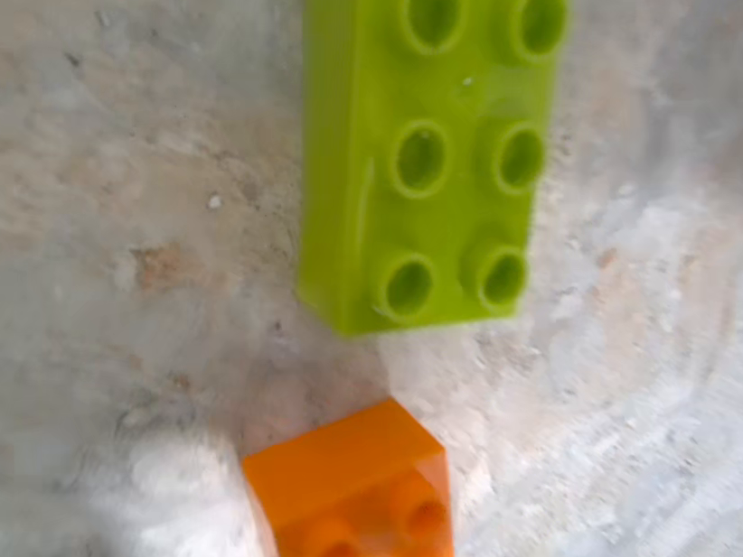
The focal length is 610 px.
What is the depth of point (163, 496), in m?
0.097
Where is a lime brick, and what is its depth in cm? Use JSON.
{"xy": [436, 24], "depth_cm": 7.7}
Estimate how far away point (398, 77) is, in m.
0.078
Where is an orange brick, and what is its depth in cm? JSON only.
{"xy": [352, 490], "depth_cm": 9.3}
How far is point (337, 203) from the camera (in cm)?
8.3
